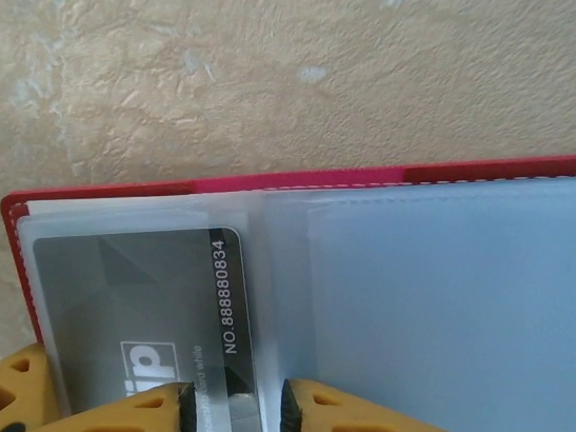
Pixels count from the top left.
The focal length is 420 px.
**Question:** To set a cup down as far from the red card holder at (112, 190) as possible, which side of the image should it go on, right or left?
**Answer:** Right

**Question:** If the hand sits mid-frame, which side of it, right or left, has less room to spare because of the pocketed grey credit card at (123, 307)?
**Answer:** Left

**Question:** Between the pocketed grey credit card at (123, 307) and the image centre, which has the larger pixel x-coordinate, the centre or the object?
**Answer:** The centre

